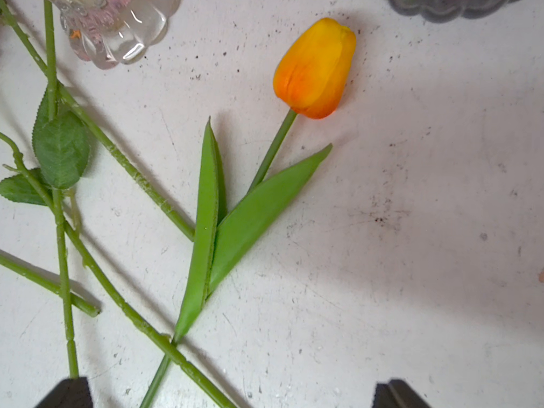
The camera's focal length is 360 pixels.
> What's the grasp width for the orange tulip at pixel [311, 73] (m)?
about 0.032 m
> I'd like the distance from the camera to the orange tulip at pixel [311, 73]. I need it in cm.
about 17.4 cm
